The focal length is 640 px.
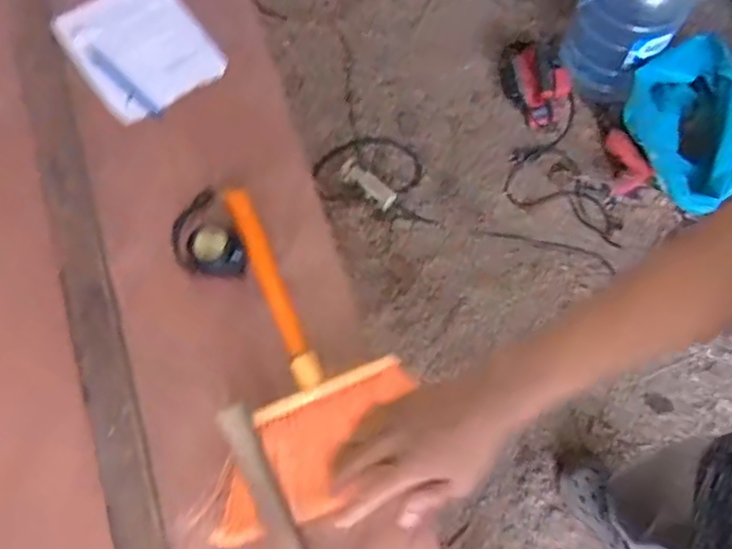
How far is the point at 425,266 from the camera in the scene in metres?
1.651

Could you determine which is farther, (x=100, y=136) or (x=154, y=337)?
(x=100, y=136)

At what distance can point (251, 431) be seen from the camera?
0.654 m

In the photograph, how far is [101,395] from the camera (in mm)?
702

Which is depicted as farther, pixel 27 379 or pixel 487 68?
pixel 487 68

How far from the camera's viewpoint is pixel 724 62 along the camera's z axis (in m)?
1.587

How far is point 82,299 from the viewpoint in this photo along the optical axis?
753 millimetres

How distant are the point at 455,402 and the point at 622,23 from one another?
1.405 metres

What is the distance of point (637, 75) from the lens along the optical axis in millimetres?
1608

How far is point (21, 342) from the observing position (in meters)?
0.738

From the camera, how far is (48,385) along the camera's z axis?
2.382 ft

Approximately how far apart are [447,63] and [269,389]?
150.8cm

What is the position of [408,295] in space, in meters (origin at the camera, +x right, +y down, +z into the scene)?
(0.110, 0.055, 1.607)

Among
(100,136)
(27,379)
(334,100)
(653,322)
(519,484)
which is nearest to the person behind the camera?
(653,322)

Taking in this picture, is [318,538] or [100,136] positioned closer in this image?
[318,538]

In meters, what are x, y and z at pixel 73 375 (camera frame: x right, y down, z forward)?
(-0.332, 0.116, 0.732)

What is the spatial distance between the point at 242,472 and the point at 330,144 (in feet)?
4.322

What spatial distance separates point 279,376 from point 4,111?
494mm

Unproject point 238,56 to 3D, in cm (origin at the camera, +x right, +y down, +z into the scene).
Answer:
(-17.2, -29.5, 90.2)

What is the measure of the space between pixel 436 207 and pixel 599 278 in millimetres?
463

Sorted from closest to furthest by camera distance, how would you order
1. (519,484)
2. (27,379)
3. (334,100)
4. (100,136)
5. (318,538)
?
(318,538) → (27,379) → (100,136) → (519,484) → (334,100)

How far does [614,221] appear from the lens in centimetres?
161.7

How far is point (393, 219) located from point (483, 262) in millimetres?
265
